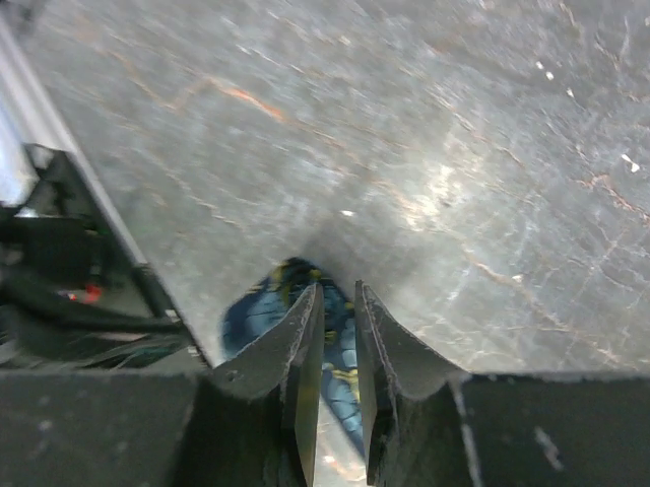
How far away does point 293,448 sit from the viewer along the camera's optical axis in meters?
0.073

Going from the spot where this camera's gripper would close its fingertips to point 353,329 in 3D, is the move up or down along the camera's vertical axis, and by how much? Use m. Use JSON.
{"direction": "down", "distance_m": 0.035}

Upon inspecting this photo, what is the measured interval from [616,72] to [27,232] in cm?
38.4

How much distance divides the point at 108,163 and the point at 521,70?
1.095ft

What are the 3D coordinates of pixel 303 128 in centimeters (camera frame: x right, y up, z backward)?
(-1.4, 7.5, -28.8)

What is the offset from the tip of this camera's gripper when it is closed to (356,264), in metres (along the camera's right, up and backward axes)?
(0.015, 0.004, -0.122)

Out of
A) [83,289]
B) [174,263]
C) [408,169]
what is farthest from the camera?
[83,289]

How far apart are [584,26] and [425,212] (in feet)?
0.391

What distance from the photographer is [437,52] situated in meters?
0.243

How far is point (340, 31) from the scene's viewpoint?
0.892ft

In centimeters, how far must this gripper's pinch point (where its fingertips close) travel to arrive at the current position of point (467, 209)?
12.0

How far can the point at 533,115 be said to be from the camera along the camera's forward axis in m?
0.219

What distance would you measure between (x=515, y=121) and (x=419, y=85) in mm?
58

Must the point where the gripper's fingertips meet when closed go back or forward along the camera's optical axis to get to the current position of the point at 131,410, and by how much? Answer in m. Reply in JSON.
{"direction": "back", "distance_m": 0.116}

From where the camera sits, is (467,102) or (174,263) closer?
(467,102)

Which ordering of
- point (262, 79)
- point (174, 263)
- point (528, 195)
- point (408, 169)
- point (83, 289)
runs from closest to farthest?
point (528, 195), point (408, 169), point (262, 79), point (174, 263), point (83, 289)

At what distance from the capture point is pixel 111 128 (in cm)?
38.5

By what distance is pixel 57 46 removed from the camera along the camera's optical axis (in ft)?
1.375

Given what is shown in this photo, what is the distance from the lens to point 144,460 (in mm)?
31

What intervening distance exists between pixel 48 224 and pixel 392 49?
29.0 cm

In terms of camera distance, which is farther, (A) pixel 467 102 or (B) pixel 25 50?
(B) pixel 25 50

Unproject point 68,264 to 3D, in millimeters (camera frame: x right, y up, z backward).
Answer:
(-202, -16, -354)

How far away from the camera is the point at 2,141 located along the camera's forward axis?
0.467 meters

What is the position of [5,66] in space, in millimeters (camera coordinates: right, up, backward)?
(-328, 182, -463)

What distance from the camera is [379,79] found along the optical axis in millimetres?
260

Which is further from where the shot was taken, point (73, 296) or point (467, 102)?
point (73, 296)

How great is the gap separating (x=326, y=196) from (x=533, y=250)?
126 mm
